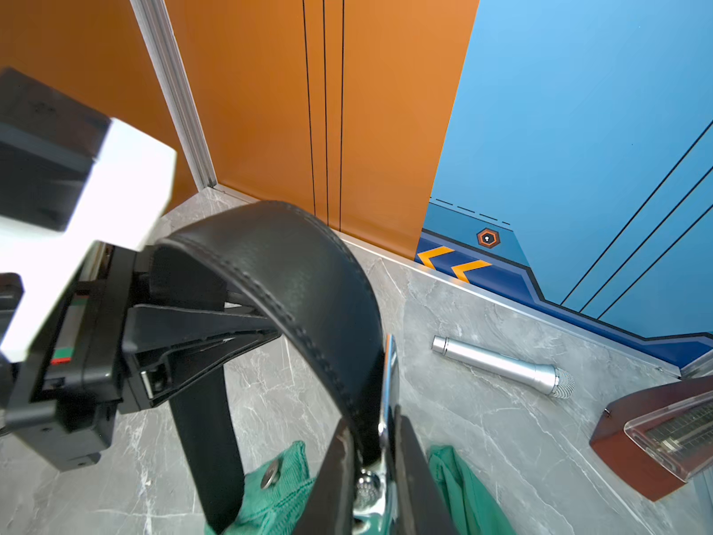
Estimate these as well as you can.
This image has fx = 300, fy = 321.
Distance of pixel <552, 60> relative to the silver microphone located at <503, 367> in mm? 438 millimetres.
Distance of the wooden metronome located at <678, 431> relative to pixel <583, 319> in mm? 267 millimetres.
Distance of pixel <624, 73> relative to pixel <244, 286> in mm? 529 millimetres.
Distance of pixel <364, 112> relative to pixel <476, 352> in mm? 452 millimetres.
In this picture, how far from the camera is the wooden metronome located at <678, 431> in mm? 362 millimetres.
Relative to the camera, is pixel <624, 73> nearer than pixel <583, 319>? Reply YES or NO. YES.
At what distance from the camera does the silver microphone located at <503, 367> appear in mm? 503 millimetres.
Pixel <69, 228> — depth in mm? 95 millimetres.
